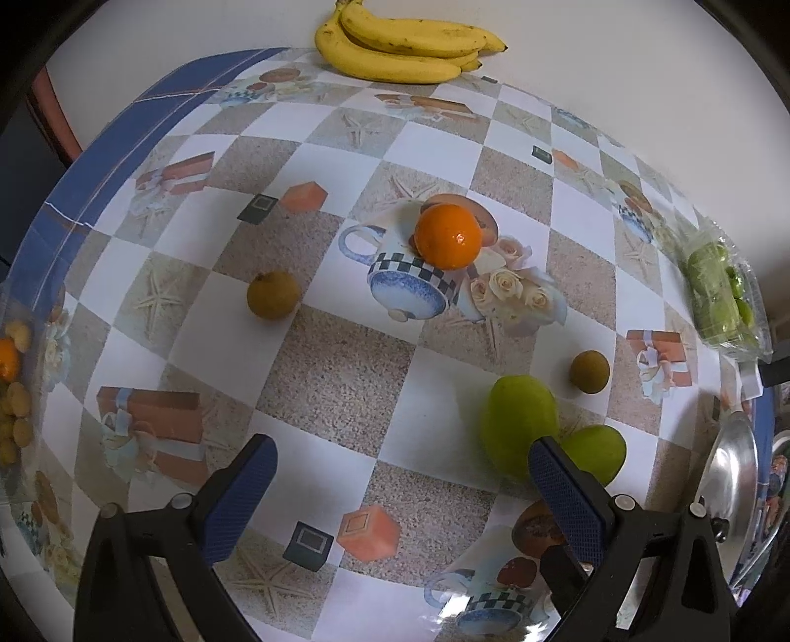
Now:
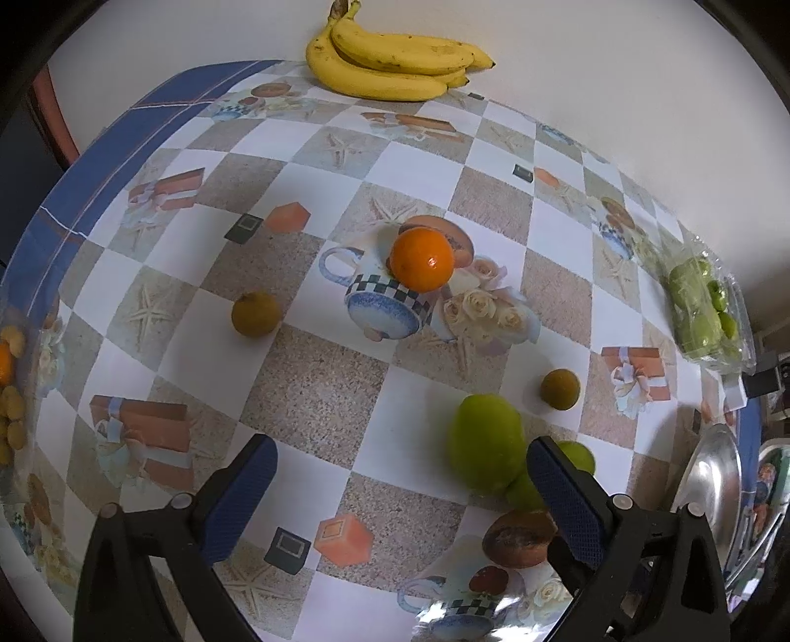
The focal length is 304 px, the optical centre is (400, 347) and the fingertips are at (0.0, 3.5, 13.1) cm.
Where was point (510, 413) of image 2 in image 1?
[545, 395]
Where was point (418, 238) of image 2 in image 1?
[444, 214]
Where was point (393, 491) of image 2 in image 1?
[421, 480]
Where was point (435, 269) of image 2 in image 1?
[463, 246]
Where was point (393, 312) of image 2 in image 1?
[418, 291]
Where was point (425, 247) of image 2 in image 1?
[452, 223]
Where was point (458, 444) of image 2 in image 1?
[489, 429]
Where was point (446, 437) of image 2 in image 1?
[477, 422]
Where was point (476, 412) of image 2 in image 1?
[508, 394]
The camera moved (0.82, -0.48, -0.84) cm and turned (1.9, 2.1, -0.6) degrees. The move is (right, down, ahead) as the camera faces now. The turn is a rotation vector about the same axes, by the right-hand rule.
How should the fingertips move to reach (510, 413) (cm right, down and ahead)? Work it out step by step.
In image 1: (545, 395)
Lens distortion: too large to triangulate
Estimated depth ≈ 13.5 cm
Right of the camera ≈ 5.2 cm
Down from the camera ≈ 3.2 cm
Offset = (right, down, depth) - fingertips = (5.2, 3.2, 13.5) - (0.0, 3.5, 13.1) = (5.2, -0.3, 0.4) cm
Between the fingers? no
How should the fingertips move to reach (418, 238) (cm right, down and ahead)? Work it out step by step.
In image 1: (444, 214)
Lens distortion: too large to triangulate
Estimated depth ≈ 15.3 cm
Right of the camera ≈ 1.0 cm
Down from the camera ≈ -5.7 cm
Offset = (right, down, depth) - fingertips = (1.0, -5.7, 15.3) - (0.0, 3.5, 13.1) = (1.0, -9.2, 2.2) cm
Between the fingers? no
